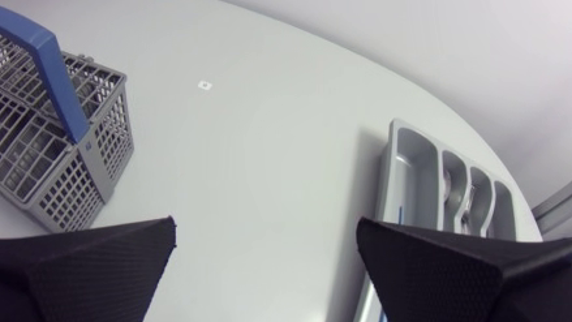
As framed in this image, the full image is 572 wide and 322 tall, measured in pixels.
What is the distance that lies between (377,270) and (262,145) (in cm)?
30.7

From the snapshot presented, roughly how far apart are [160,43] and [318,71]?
281 mm

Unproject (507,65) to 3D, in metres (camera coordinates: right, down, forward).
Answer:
(0.503, -0.206, 0.504)

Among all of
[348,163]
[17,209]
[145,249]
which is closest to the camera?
[145,249]

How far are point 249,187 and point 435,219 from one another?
9.39 inches

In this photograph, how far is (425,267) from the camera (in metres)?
0.06

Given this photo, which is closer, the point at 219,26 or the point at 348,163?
the point at 348,163

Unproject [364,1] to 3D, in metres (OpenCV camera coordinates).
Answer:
(0.159, -0.313, 0.514)

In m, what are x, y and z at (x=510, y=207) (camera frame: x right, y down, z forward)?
(0.393, 0.086, 0.405)

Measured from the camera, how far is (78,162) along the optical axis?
20.0 cm

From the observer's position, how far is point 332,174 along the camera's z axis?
15.52 inches

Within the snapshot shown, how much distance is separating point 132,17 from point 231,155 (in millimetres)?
358

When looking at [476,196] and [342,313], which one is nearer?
[342,313]

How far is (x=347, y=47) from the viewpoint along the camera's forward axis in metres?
0.60

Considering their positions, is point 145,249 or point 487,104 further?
point 487,104

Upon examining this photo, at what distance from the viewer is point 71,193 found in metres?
0.20

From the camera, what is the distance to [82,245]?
0.167 feet

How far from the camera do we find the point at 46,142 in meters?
0.18

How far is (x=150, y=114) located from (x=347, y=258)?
12.11 inches

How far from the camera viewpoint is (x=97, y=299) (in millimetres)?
53

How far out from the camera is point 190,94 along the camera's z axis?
1.302ft

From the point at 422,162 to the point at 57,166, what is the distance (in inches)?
17.87

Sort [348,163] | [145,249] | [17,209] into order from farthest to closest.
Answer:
[348,163], [17,209], [145,249]
